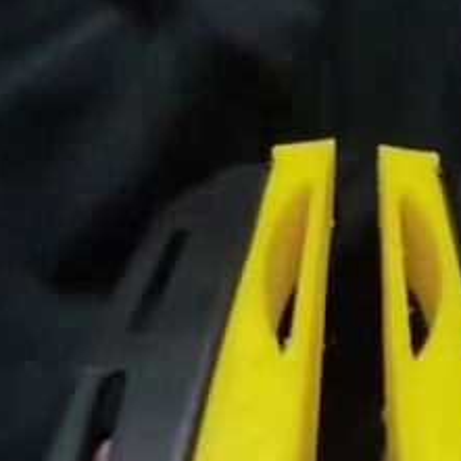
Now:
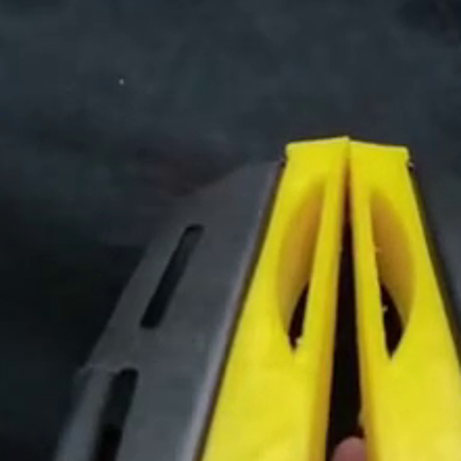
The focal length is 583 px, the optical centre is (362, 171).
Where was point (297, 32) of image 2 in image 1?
out of view
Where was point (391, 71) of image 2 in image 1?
out of view
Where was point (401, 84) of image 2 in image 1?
out of view
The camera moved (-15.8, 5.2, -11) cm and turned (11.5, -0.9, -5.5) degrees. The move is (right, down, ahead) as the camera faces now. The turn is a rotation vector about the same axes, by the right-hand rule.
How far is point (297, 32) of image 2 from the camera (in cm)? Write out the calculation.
In image 1: out of view, so can't triangulate
Depth by eye: about 28.6 cm
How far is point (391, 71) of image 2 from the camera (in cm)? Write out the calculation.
In image 1: out of view, so can't triangulate
Depth by eye: about 28.3 cm
